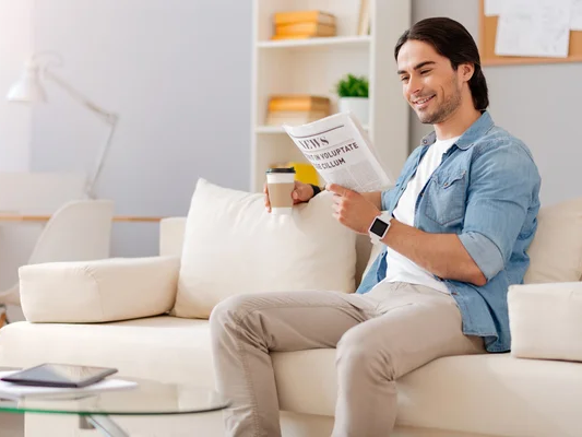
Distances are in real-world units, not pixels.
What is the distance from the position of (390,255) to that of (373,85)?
7.25 feet

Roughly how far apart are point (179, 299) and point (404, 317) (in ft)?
4.79

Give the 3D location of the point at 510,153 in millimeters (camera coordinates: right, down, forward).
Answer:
(517, -153, 3790)

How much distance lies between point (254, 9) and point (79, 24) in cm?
179

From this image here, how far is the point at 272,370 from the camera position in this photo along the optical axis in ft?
12.3

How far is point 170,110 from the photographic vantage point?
7.81 meters

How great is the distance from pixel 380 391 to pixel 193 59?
15.0 ft

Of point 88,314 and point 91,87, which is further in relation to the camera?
point 91,87

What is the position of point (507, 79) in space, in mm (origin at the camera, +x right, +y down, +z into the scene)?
(860, -554, 6395)

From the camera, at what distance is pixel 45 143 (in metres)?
8.31

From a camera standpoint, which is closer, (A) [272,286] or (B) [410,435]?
(B) [410,435]

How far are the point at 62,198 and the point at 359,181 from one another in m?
3.97

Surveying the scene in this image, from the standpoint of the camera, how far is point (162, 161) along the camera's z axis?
25.7 feet

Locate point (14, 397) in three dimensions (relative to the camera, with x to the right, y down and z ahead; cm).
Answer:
(-49, 31, 282)

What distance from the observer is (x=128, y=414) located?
8.75 ft

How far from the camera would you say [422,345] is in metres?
3.50

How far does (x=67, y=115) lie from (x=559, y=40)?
9.84 feet

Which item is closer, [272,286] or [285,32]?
[272,286]

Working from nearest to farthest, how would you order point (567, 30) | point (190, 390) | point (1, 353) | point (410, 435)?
point (190, 390), point (410, 435), point (1, 353), point (567, 30)

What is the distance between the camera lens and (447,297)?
3.76 meters

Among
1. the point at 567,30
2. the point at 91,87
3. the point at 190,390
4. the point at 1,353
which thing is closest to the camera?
the point at 190,390

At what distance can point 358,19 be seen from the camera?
649 cm

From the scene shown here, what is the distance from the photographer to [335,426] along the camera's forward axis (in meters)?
3.36
